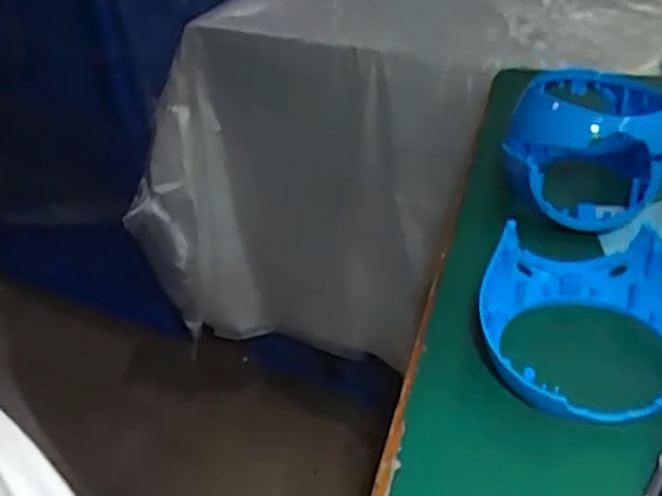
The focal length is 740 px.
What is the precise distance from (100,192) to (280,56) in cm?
67.7

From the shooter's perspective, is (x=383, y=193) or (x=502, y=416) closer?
(x=502, y=416)

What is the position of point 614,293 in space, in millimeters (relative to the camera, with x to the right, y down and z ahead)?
(193, 31, 500)

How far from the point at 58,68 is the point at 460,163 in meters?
0.888

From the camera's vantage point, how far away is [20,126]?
1.703 metres

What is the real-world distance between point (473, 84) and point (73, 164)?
1032 mm

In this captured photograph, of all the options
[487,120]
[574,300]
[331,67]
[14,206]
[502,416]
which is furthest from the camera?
[14,206]

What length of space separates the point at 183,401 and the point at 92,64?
0.794 m

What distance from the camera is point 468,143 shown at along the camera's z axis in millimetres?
1051

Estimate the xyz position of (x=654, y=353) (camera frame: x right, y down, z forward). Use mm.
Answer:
(205, 67, 464)

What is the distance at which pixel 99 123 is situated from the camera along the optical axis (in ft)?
5.015

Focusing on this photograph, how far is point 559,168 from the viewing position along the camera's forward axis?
683 mm

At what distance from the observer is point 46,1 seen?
56.30 inches

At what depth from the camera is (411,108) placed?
3.585 ft

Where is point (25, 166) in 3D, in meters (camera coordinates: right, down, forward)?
(-0.716, -0.192, 1.756)

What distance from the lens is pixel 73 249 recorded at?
1864mm

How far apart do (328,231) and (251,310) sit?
0.248 meters

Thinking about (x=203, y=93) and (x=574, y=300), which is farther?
(x=203, y=93)

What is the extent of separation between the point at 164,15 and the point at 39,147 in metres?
0.465

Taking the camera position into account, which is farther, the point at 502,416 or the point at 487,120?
the point at 487,120

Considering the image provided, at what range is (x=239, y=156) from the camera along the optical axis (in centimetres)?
144.0

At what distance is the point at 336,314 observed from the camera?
144.2 cm

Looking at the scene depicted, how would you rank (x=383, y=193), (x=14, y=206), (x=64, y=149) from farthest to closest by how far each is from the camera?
(x=14, y=206) → (x=64, y=149) → (x=383, y=193)
